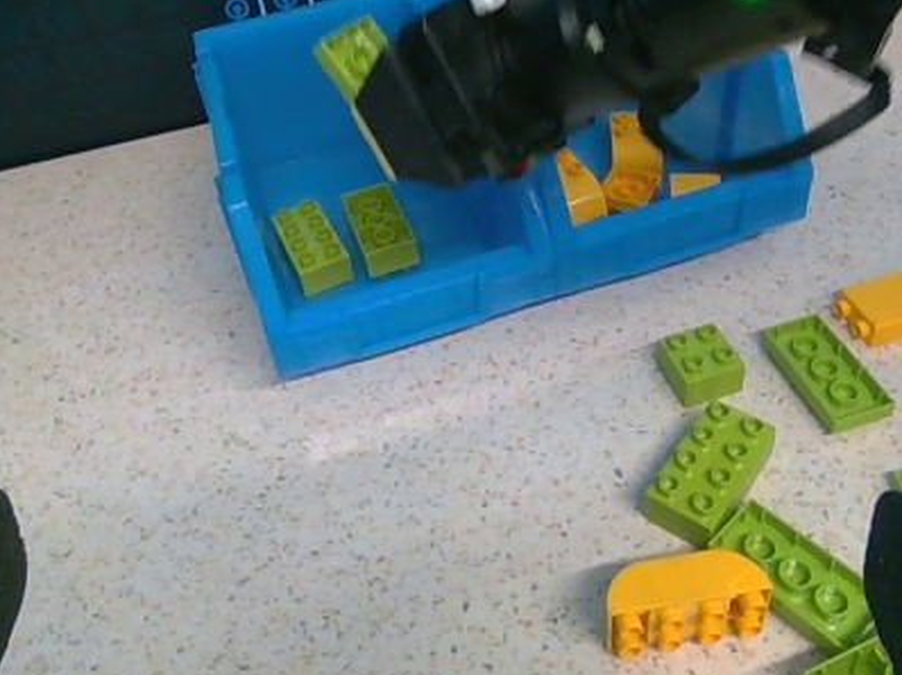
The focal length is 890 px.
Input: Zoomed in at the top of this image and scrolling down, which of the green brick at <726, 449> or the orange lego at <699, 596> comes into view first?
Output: The green brick.
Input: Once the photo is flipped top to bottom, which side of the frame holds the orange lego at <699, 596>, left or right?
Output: Right.
